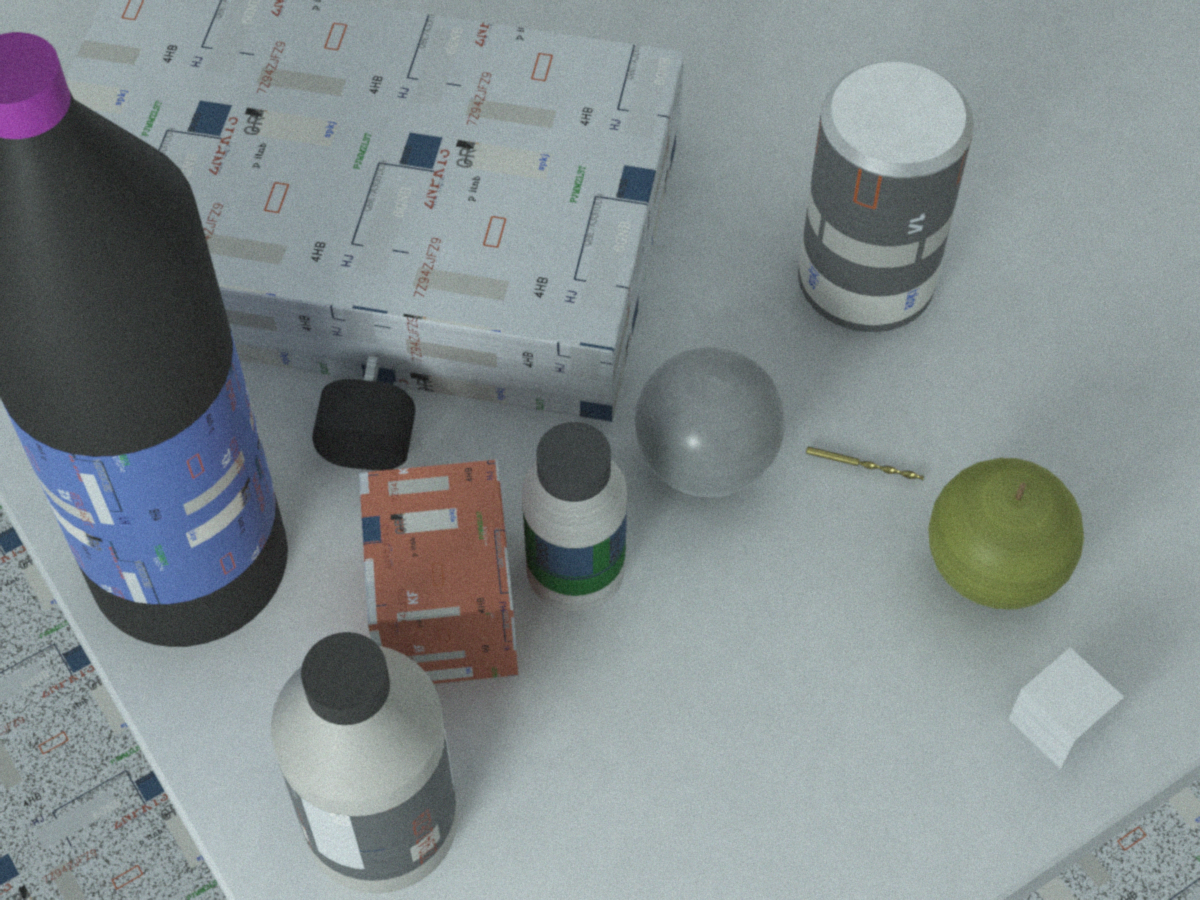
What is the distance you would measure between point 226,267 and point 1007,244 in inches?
14.83

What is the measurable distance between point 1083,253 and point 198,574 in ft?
1.493

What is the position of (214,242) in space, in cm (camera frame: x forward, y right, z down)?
(88.8, -17.5, -9.4)

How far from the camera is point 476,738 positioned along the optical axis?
0.821 meters

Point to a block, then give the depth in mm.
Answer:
[1065, 707], 796 mm

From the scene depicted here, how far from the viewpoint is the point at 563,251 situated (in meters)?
0.886

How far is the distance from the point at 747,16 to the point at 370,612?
1.405 ft

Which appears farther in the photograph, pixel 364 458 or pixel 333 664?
pixel 364 458

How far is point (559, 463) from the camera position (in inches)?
30.72

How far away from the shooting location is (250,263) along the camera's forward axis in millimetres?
882

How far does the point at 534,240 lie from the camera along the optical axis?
0.889 metres

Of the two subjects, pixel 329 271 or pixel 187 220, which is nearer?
pixel 187 220

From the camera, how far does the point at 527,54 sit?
0.950 metres

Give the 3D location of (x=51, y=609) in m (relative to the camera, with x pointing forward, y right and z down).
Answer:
(1.854, -0.520, 0.151)

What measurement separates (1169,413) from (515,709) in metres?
0.335

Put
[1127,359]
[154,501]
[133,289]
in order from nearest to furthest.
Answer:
[133,289], [154,501], [1127,359]

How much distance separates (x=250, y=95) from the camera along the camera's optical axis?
0.935 meters

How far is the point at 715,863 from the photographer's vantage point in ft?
2.597
